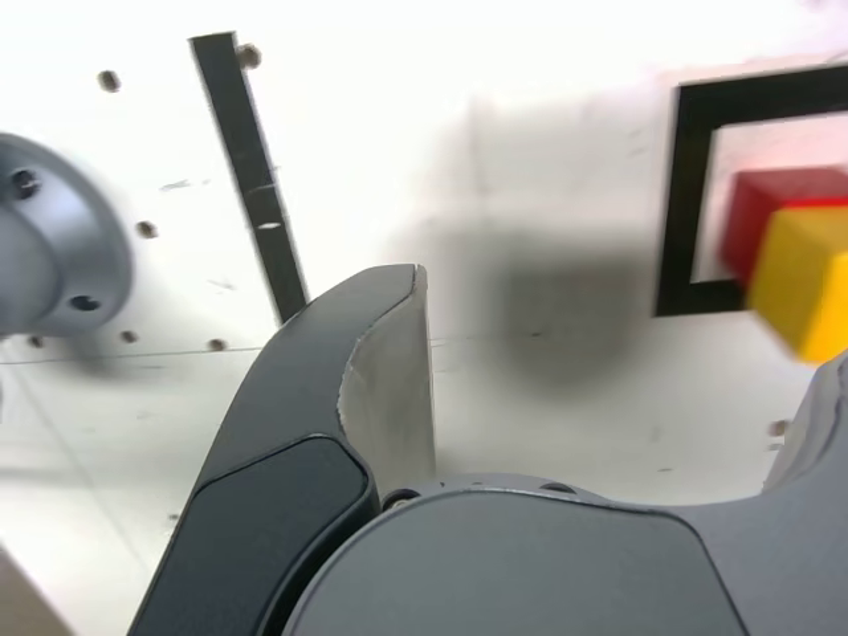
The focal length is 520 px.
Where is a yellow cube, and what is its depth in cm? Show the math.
Pixel: (799, 284)
Edge pixels: (797, 208), (797, 355)
Size in pixels = 355 − 208 = 147 px
True size ≈ 5.2 cm
Depth = focal length × true size ÷ size in pixels = 520 × 5.2 ÷ 147 = 18.4 cm
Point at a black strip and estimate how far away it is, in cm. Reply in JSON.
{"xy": [228, 93], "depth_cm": 21.7}
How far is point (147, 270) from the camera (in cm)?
26.4
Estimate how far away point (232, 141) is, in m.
0.23
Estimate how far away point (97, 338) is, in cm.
28.9
